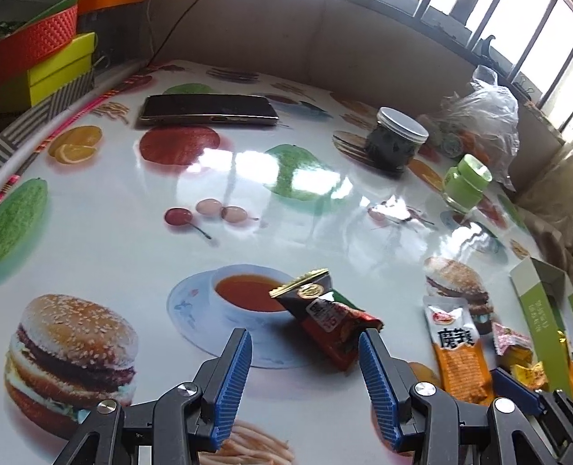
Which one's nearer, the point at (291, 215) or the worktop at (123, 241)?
worktop at (123, 241)
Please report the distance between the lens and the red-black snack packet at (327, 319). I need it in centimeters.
14.4
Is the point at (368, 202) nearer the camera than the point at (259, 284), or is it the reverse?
point at (259, 284)
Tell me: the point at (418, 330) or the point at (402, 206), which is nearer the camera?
point at (418, 330)
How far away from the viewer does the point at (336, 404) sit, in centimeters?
13.1
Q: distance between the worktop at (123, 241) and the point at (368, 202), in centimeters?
21.5
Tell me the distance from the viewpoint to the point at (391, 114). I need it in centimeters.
30.9
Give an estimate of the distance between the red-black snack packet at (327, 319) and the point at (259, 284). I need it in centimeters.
5.0
